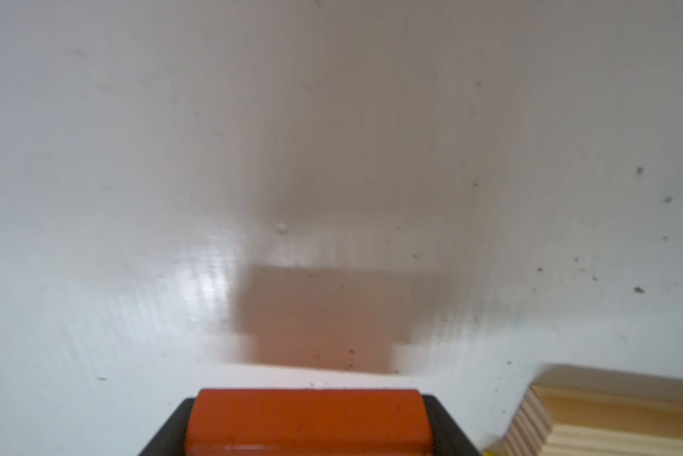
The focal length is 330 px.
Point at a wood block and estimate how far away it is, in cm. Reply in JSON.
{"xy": [587, 442], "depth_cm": 10.3}
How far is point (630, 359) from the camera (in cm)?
10.9
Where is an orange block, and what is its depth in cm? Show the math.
Position in the image: (278, 447)
Endpoints: (185, 447), (432, 447)
Span in pixels = 432 − 185 = 247 px
Real span ≈ 5.9 cm
Depth = focal length × real span / span in pixels = 330 × 5.9 / 247 = 7.9 cm
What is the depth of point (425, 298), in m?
0.104
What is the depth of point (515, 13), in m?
0.076
